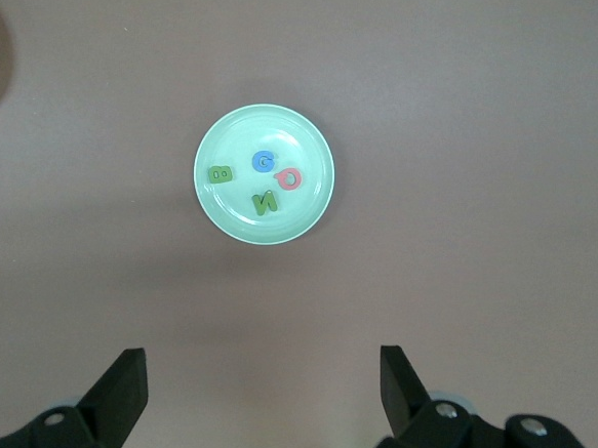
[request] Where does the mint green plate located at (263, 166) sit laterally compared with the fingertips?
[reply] 2.4 cm left
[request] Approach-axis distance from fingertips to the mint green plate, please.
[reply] 42.5 cm
